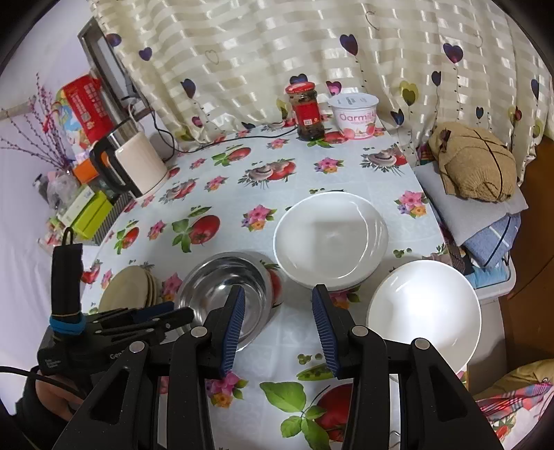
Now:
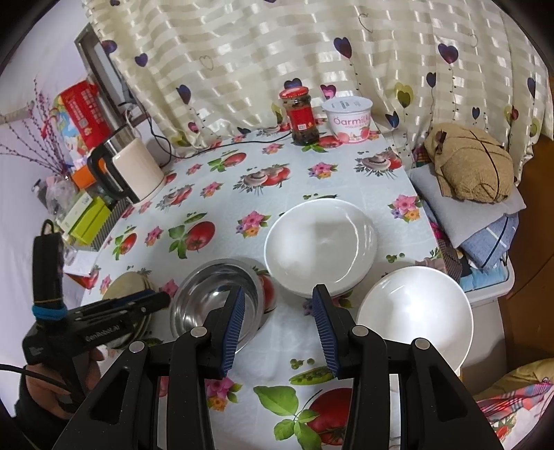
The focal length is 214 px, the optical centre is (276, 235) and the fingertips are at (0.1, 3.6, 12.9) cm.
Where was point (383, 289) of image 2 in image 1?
[392, 284]
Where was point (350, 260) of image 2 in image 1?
[359, 254]
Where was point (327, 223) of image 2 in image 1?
[336, 216]
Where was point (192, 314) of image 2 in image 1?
[197, 308]
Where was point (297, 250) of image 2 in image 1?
[306, 243]
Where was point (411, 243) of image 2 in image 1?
[418, 239]
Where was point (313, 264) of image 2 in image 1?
[322, 258]
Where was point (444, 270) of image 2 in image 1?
[451, 265]
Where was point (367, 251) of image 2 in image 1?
[377, 245]
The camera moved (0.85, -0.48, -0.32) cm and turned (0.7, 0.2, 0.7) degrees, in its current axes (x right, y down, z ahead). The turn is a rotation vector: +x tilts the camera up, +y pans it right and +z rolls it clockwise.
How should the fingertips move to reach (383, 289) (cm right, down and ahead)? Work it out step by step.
In image 1: (392, 284)
Lens distortion: too large to triangulate
Estimated depth ≈ 16.5 cm
Right of the camera ≈ 9.4 cm
Down from the camera ≈ 4.7 cm
From the fingertips = (right, down, depth) - fingertips = (9.4, 4.7, 16.5) - (0.1, 3.6, 12.9) = (9.3, 1.1, 3.6) cm
If I closed now, would that point be between the fingertips? no
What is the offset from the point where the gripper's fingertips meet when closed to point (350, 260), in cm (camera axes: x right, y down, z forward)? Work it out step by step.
In image 1: (359, 254)
Lens distortion: small
Without the rotation = (359, 254) rotated by (-0.7, -0.2, -0.7) degrees = (358, 256)
Shift in x = 358 - 350 = 8 px, too small to triangulate
Estimated depth ≈ 19.2 cm
Right of the camera ≈ 7.0 cm
Down from the camera ≈ 2.3 cm
From the fingertips = (right, down, depth) - fingertips = (7.0, 2.3, 19.2) - (0.1, 3.6, 12.9) = (6.9, -1.3, 6.3) cm
If I closed now, would that point be between the fingertips? no
